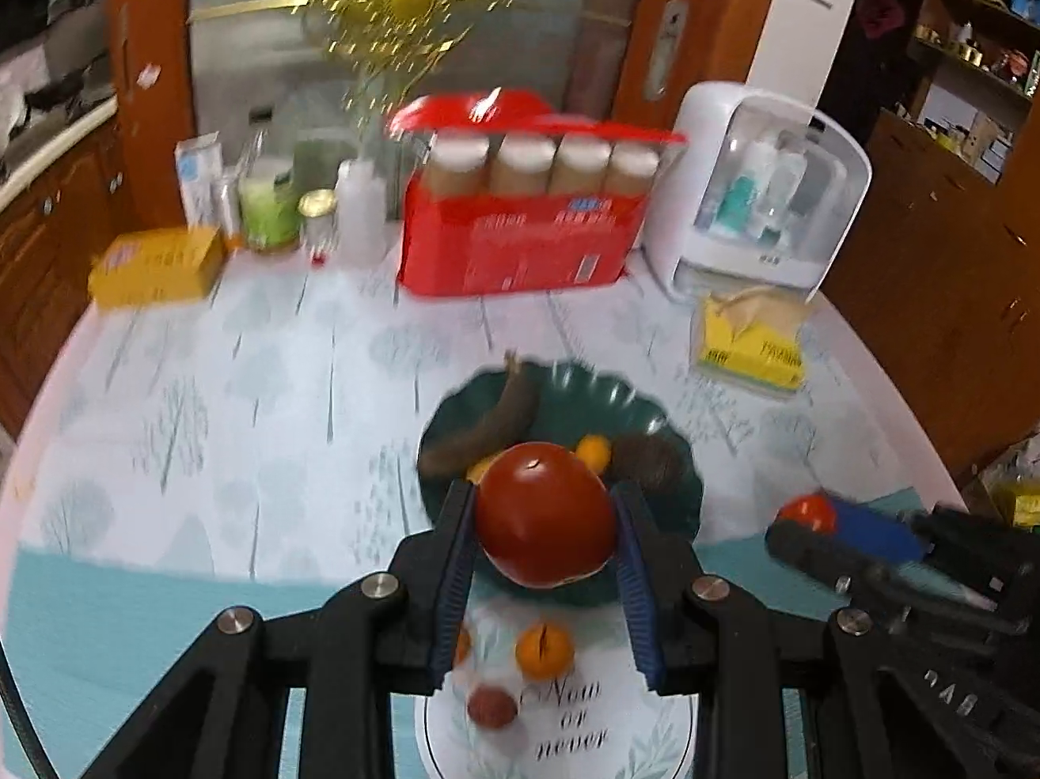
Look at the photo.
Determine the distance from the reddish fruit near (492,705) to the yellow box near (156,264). 577 millimeters
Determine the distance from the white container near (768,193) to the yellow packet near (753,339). 233 millimeters
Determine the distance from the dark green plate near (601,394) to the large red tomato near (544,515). 367 millimeters
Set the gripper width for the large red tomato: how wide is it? 31 millimeters
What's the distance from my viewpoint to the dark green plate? 462 millimeters
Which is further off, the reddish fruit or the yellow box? the yellow box
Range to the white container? 577 millimeters
